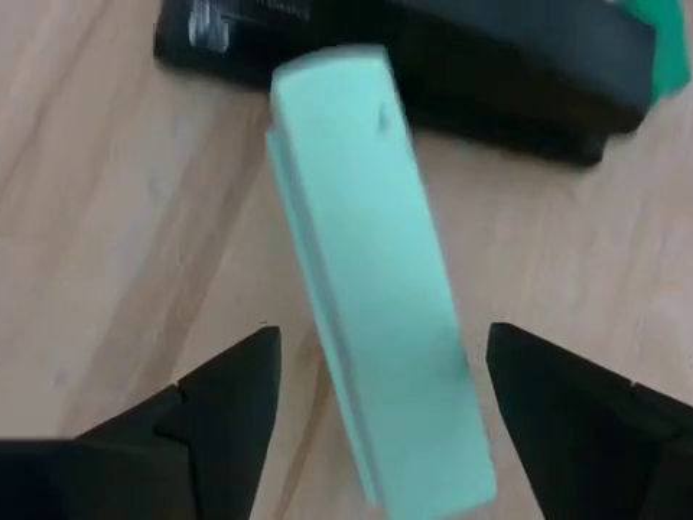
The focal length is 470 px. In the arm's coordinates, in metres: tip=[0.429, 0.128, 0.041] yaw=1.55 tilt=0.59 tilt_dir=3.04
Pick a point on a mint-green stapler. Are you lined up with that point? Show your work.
Mint-green stapler: at (373, 259)
Where the gripper would land: (383, 341)
Gap right in the picture ≈ -0.003 m
Gap up in the picture ≈ 0.017 m
Picture right, in the arm's axes = (cos(yaw), sin(yaw)) = (cos(1.55), sin(1.55)) = (0.021, 1.000)
Picture up, in the arm's axes = (-sin(yaw), cos(yaw)) = (-1.000, 0.021)
Move = gap right × picture right + gap up × picture up = -0.003 × (0.021, 1.000) + 0.017 × (-1.000, 0.021) = (-0.017, -0.003) m
Target = tip + move = (0.429, 0.128) + (-0.017, -0.003) = (0.412, 0.125) m
Length of the move = √((-0.017)² + (-0.003)²) = 0.017 m
Lined up (within 0.02 m)? 0.017 < 0.02, so yes
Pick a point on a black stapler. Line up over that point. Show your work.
Black stapler: at (451, 65)
Where the gripper would land: (383, 341)
Gap right in the picture ≈ 0.020 m
Gap up in the picture ≈ 0.074 m
Picture right, in the arm's axes = (cos(yaw), sin(yaw)) = (cos(1.55), sin(1.55)) = (0.021, 1.000)
Picture up, in the arm's axes = (-sin(yaw), cos(yaw)) = (-1.000, 0.021)
Move = gap right × picture right + gap up × picture up = 0.020 × (0.021, 1.000) + 0.074 × (-1.000, 0.021) = (-0.074, 0.022) m
Target = tip + move = (0.429, 0.128) + (-0.074, 0.022) = (0.355, 0.150) m
Length of the move = √((-0.074)² + 0.022²) = 0.077 m
Lined up before the move (within 0.02 m)? 0.077 ≥ 0.02, so no
